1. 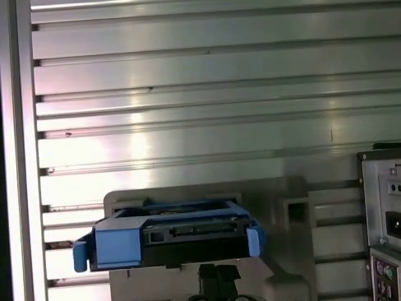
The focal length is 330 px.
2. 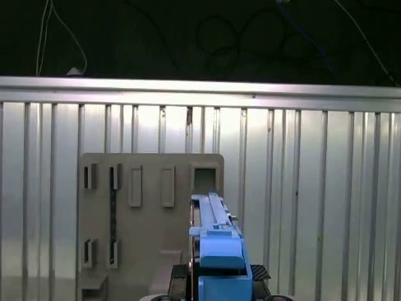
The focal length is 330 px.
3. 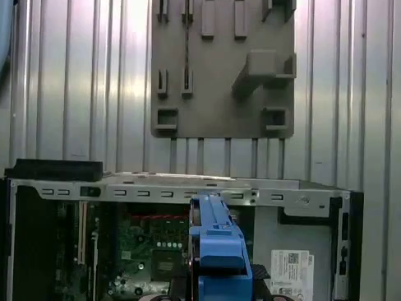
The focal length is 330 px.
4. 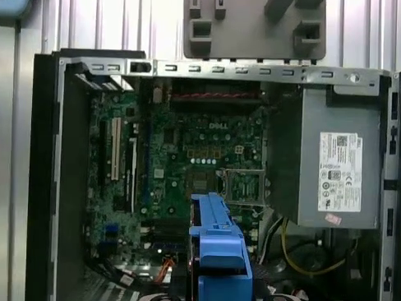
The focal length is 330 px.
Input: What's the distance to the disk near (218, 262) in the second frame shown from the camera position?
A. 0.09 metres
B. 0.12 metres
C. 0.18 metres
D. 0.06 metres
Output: B.
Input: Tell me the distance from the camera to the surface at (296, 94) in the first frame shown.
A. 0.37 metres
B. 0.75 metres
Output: A.
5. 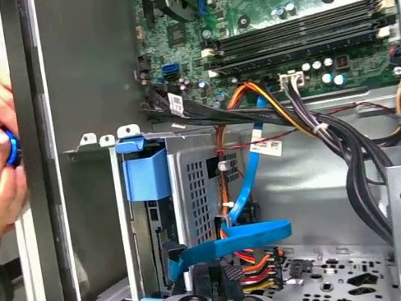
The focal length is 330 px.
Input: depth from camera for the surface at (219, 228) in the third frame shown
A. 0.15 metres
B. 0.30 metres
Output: A.
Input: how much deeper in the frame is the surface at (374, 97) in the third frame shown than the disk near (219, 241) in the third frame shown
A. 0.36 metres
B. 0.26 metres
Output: A.
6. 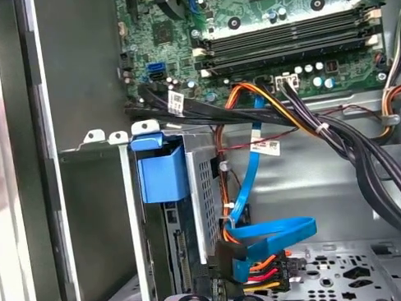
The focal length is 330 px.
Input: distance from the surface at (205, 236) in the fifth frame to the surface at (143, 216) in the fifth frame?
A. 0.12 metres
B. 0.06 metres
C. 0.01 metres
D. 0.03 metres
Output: B.
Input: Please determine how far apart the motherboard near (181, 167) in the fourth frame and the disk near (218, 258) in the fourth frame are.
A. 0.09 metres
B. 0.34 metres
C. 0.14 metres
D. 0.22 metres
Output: B.
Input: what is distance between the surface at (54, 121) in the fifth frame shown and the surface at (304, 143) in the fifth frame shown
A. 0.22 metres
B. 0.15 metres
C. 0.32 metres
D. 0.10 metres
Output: A.
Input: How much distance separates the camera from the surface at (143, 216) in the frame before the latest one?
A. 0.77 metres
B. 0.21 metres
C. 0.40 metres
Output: B.
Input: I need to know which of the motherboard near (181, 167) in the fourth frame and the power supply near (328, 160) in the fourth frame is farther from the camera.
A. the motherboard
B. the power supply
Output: A.
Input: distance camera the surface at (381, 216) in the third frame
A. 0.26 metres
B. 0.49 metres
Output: B.
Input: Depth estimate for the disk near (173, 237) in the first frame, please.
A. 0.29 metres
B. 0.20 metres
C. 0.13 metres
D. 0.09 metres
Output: B.
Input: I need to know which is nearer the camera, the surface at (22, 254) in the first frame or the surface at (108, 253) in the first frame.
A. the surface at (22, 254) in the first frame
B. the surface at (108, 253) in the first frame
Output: B.
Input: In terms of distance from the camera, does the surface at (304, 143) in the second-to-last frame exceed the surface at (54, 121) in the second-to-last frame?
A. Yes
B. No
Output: A.
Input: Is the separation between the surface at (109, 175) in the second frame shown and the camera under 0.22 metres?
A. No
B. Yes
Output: A.
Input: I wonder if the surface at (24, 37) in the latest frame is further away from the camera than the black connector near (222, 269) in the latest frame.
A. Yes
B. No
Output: A.
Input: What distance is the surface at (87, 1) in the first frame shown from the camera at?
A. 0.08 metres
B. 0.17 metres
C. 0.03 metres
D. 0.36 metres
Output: D.
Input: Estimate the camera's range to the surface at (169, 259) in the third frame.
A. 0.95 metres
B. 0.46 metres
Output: B.
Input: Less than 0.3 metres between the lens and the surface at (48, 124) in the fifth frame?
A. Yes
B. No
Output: A.
